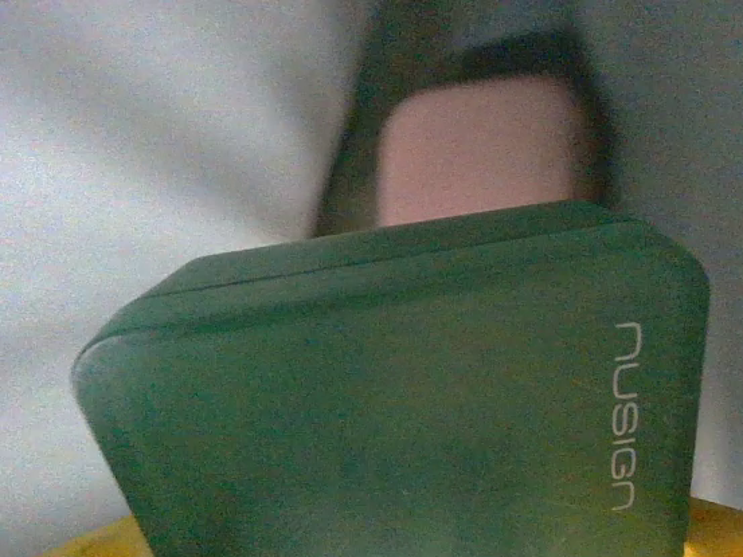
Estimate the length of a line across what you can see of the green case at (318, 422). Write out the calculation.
True size ≈ 7.2 cm
Opposite edges: (88, 422), (696, 422)
Size in the image = 696 − 88 = 608 px
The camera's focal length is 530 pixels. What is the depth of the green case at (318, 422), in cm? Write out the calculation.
Distance from the camera = focal length × true size / size in the image = 530 × 7.2 / 608 = 6.3 cm
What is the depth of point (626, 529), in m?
0.068
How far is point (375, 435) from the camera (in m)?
0.061
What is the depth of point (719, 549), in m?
0.069
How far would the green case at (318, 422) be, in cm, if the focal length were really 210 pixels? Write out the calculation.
Distance from the camera = focal length × true size / size in the image = 210 × 7.2 / 608 = 2.5 cm
